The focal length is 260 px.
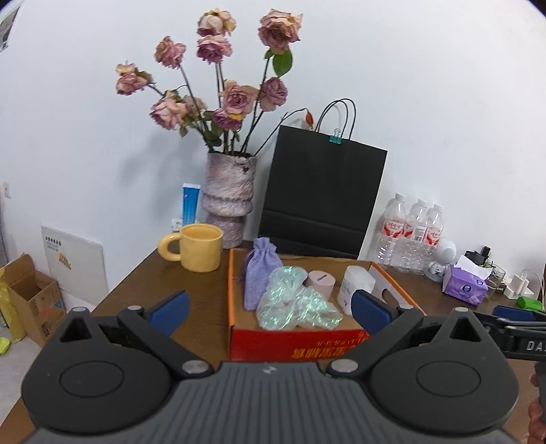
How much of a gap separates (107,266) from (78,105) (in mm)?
632

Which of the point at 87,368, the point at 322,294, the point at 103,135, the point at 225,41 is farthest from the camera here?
the point at 103,135

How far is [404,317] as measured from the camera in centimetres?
8.4

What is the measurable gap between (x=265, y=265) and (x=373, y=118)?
1.613ft

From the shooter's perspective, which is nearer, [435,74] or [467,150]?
[435,74]

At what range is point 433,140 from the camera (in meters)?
0.610

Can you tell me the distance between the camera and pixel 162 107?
40.6 cm

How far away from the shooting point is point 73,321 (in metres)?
0.070

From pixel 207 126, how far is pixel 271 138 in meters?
0.178

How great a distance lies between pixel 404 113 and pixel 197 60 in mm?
606

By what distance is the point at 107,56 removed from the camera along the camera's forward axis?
0.585m

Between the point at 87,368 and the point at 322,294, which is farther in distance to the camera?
the point at 322,294

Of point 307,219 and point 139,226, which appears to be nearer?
point 307,219

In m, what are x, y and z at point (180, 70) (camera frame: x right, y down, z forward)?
(-0.264, -0.461, 0.604)

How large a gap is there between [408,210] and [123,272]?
1009 mm

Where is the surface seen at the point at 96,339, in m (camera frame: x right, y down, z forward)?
(-0.056, 0.035, 0.062)

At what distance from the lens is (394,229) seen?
652 millimetres

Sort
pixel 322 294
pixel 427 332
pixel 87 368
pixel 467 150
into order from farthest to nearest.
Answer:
pixel 467 150
pixel 322 294
pixel 427 332
pixel 87 368

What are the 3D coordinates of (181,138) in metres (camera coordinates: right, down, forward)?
(-0.258, -0.263, 0.674)

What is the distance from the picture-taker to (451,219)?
68.0 centimetres

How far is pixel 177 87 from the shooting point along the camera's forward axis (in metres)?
0.622

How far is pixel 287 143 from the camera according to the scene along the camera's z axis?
54.6 centimetres

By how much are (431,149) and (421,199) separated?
0.516 feet
